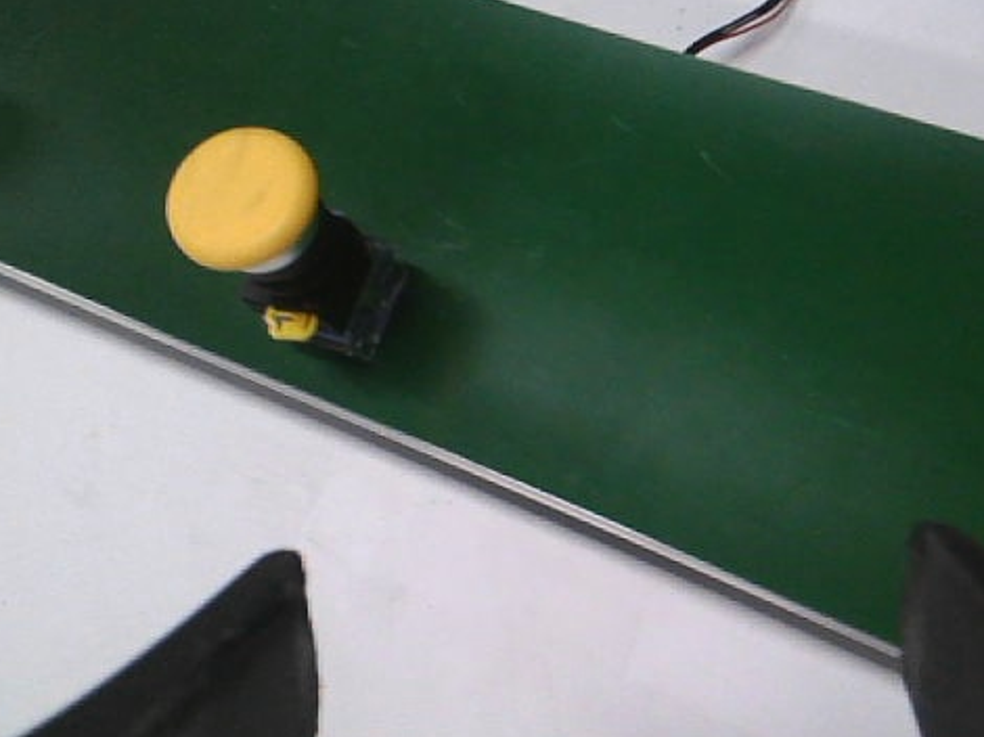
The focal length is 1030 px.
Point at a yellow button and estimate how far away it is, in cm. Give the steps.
Location: (241, 202)
Edges: (168, 198), (317, 198)
Span in pixels = 317 - 168 = 149 px
Actual span ≈ 3.7 cm
Distance = focal length * actual span / span in pixels = 1030 * 3.7 / 149 = 25.6 cm
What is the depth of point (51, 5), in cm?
38.7
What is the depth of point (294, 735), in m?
0.104
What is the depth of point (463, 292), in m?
0.319
